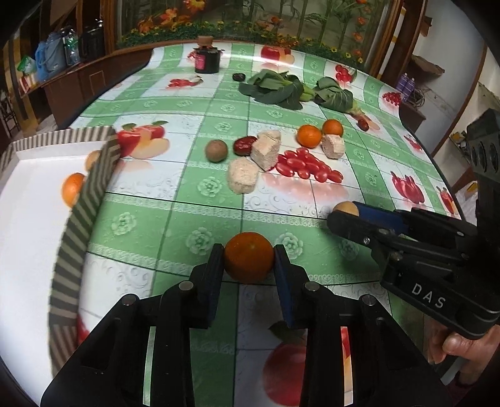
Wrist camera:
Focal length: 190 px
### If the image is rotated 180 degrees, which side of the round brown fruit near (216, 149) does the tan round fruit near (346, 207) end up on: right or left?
left

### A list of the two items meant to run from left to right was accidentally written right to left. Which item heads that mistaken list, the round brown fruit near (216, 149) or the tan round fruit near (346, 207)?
the tan round fruit

